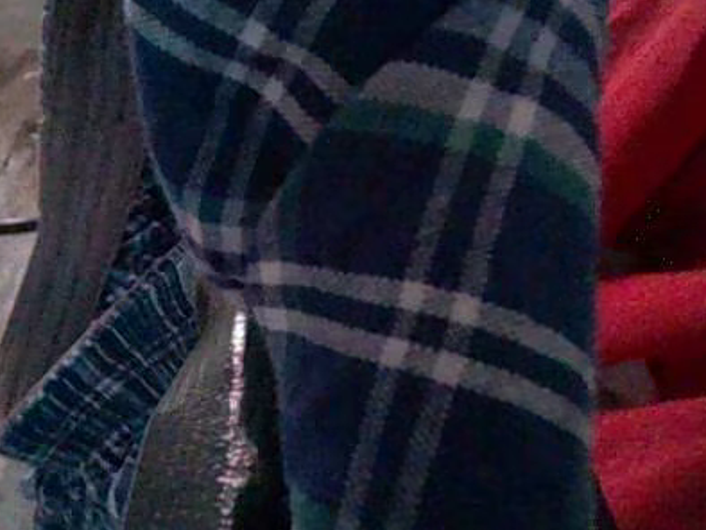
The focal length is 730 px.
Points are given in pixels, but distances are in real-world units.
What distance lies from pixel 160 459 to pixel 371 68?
0.125 ft

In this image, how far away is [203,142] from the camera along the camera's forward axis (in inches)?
2.38

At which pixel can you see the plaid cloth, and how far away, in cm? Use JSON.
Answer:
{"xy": [414, 196], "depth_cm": 5.6}

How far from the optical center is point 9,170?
842 millimetres

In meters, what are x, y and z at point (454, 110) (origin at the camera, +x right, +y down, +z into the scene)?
(0.008, -0.012, 0.056)

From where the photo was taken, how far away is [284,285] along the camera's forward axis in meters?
0.059

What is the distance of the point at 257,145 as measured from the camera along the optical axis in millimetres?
60

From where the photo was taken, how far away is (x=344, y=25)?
57 millimetres

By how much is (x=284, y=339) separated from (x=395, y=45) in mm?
25

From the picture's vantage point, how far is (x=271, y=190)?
6.1cm

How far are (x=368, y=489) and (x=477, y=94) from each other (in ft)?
0.103

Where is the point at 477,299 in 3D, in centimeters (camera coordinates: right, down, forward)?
(0.9, 0.3, 5.6)

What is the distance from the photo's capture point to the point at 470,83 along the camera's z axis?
0.183 ft

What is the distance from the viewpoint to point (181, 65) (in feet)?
0.192
